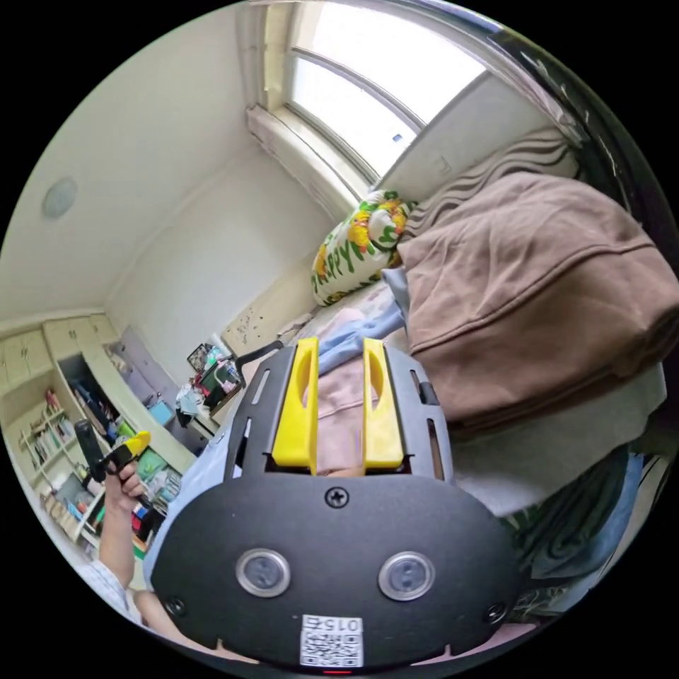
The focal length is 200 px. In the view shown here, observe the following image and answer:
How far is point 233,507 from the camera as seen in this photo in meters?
0.038

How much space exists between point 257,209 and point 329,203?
0.917 meters

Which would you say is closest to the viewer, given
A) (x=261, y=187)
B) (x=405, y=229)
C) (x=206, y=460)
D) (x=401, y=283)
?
(x=401, y=283)

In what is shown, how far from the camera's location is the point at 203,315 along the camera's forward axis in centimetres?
207.2

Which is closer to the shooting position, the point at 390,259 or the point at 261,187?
the point at 390,259

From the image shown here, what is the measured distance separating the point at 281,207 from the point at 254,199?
1.191 feet

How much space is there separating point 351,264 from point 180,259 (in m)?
2.199

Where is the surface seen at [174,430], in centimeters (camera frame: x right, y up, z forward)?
(-236.1, -126.7, 210.2)

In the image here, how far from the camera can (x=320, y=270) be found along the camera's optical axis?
154.3 cm

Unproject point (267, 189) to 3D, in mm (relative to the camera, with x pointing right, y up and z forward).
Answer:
(-833, 1784, 1847)

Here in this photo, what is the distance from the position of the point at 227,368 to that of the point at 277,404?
88.93 inches

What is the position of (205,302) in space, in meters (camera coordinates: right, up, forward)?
(-1.594, 0.474, 2.043)

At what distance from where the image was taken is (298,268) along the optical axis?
212.6 centimetres

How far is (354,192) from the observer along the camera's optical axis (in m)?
1.402

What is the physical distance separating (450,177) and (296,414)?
3.864ft

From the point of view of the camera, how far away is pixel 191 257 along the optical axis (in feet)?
6.142

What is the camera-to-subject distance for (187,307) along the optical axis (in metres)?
2.002

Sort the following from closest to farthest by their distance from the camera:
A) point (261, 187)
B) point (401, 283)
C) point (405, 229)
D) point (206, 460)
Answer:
point (401, 283), point (206, 460), point (405, 229), point (261, 187)

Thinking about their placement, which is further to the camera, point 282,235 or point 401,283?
point 282,235

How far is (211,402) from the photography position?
1889 millimetres

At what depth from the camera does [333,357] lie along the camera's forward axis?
0.335 metres

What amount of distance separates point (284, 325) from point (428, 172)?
1.941 meters
